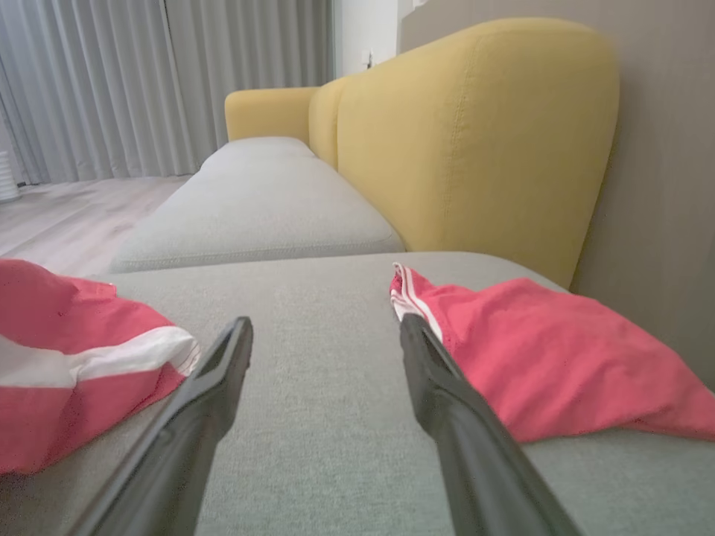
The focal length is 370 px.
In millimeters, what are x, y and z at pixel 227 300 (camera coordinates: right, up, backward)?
(-132, -33, -359)

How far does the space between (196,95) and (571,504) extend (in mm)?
3922

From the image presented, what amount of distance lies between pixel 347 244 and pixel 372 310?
33.4cm

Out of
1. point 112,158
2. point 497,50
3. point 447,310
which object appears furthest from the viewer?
point 112,158

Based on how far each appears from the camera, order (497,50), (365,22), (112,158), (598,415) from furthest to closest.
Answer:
(112,158) → (365,22) → (497,50) → (598,415)

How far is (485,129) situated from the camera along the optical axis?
0.609m

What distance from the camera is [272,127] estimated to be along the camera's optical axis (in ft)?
9.102

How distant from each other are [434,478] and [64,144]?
4.291 metres

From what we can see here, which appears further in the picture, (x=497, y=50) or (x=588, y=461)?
(x=497, y=50)

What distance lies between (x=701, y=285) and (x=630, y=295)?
10.9 cm

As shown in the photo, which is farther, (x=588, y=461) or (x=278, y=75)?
(x=278, y=75)

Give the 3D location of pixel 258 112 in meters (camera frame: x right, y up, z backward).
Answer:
(-0.737, 1.145, -2.736)

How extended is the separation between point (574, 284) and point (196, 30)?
3665 millimetres

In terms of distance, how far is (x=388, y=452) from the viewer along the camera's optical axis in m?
0.210

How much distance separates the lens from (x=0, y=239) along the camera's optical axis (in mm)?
1771

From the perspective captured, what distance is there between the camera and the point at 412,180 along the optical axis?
741mm

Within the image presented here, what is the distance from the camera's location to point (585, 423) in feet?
0.750

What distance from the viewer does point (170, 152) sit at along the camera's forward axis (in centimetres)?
343.9

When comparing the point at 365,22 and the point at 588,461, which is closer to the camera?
the point at 588,461

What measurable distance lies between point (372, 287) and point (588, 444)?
0.757 ft

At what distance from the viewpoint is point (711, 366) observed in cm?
57.5

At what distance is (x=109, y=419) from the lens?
208 mm

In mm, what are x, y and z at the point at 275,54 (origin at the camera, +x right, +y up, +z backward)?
(-749, 1928, -3391)
